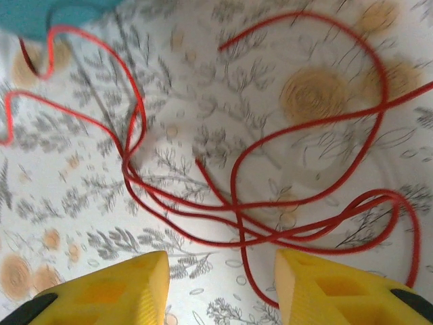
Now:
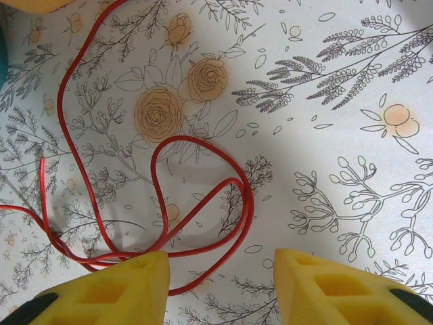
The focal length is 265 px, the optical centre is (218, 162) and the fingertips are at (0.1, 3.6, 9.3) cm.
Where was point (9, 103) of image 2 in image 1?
[127, 20]
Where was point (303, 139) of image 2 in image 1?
out of view
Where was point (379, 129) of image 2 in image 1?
out of view
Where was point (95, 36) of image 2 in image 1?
out of view
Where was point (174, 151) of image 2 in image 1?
[319, 143]
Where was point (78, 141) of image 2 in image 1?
[199, 90]
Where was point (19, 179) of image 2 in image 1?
[108, 103]
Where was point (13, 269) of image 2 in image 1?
[65, 191]
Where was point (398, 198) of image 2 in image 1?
out of view
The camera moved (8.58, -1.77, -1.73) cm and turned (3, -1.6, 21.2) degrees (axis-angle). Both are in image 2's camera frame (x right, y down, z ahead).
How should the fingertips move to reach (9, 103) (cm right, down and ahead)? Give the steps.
In image 1: (127, 20)
Lens distortion: small
With the camera's turn undone = (127, 20) rotated by (-3, 1.6, -21.2) degrees = (96, 78)
Shift in x = 96 - 9 = 87 px
Pixels from centre = 96 - 218 = -122 px
Depth = (focal length · move right - pixels from centre · move ahead) / shift = (265 · 8.58 - (-122) · (-1.73)) / 87 = (2273.7 - 211.06) / 87 = 2062.64 / 87 = 23.7 cm
Right of the camera ≈ -18.9 cm
Down from the camera ≈ -5.3 cm
Offset = (right, down, depth) - fingertips = (-18.9, -5.3, 23.7) - (0.1, 3.6, 9.3) = (-19.0, -8.9, 14.4) cm
Between the fingers? no
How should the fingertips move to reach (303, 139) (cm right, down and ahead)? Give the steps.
In image 1: out of view, so can't triangulate
Depth ≈ 14.3 cm
Right of the camera = (x - centre x) · depth / focal length = (303 - 218) · 14.3 / 265 = 4.6 cm
Down from the camera = (y - centre y) · depth / focal length = (139 - 162) · 14.3 / 265 = -1.2 cm
Offset = (right, down, depth) - fingertips = (4.6, -1.2, 14.3) - (0.1, 3.6, 9.3) = (4.5, -4.8, 5.0) cm
Between the fingers? no
